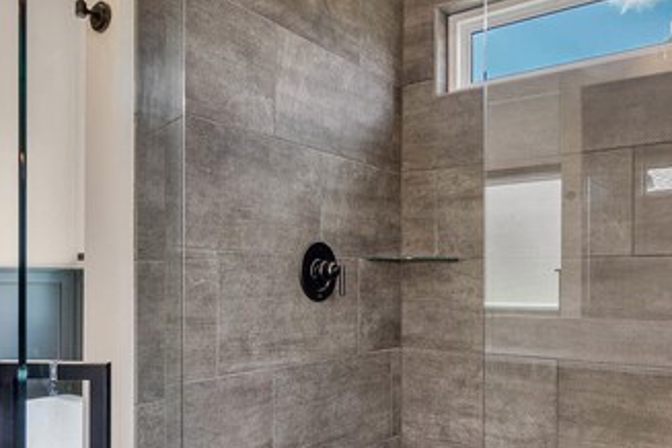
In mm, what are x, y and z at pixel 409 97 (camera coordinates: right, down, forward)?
(253, -420, 2033)

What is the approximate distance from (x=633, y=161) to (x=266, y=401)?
1209 millimetres

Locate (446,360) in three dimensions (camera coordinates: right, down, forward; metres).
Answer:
(0.37, 0.46, 1.85)

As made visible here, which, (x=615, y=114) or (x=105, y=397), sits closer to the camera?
(x=105, y=397)

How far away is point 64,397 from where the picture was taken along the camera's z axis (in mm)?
711

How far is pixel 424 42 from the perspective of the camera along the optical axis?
2.03 meters

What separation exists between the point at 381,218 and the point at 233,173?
2.14 feet

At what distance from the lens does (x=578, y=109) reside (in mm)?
1730

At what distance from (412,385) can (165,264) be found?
109cm

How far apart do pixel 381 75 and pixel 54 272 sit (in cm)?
139

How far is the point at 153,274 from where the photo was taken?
1092mm

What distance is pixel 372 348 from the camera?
1801 millimetres

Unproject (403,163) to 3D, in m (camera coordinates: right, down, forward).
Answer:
(0.23, -0.20, 2.02)

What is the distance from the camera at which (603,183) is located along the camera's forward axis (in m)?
1.67

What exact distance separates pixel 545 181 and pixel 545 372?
577 mm

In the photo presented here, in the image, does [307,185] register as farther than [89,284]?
Yes

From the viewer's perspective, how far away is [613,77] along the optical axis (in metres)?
1.70

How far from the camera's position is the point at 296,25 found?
164 cm

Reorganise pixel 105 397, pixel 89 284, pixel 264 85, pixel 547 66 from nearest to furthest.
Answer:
pixel 105 397 → pixel 89 284 → pixel 264 85 → pixel 547 66

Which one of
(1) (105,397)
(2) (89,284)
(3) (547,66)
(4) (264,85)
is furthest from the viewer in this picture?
(3) (547,66)

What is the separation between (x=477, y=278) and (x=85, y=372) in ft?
4.50

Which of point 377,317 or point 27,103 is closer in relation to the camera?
point 27,103

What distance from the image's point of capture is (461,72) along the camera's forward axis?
6.62 feet
